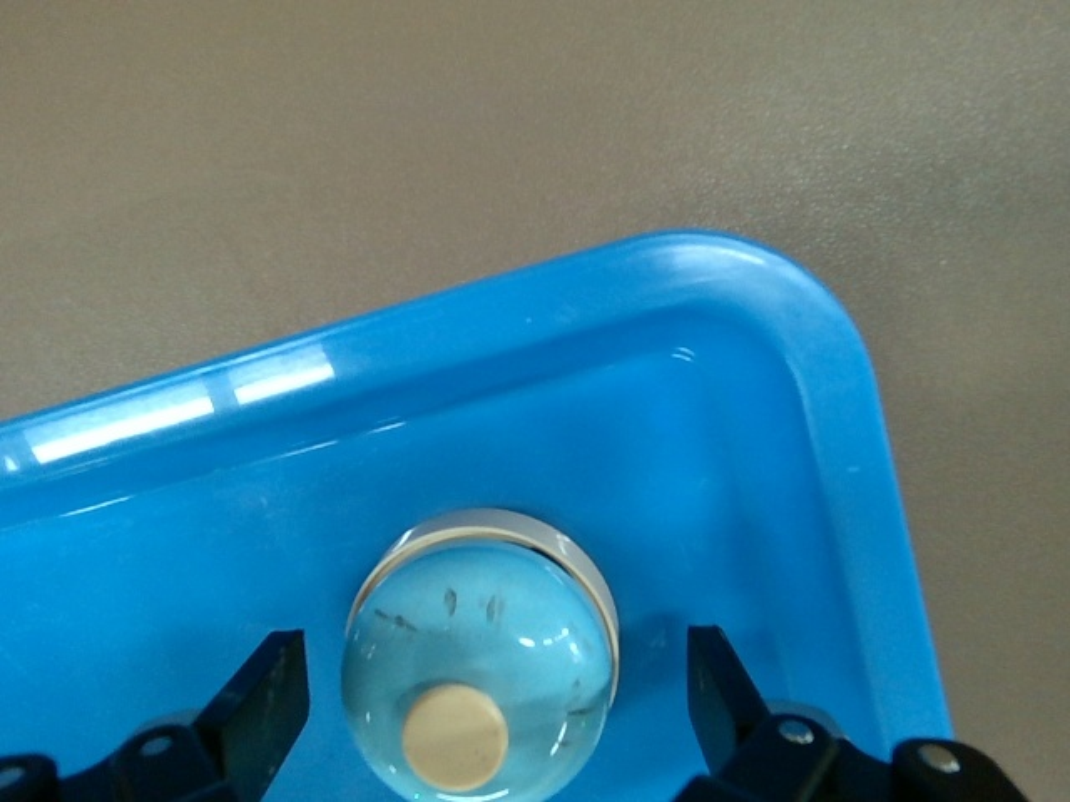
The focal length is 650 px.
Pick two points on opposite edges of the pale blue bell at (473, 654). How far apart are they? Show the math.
Real size ≈ 5.8 cm
Opposite edges: (343, 654), (619, 654)
Size in pixels = 619 - 343 = 276 px
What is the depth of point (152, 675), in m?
0.169
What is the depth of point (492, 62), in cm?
14.6
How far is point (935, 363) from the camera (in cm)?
14.7
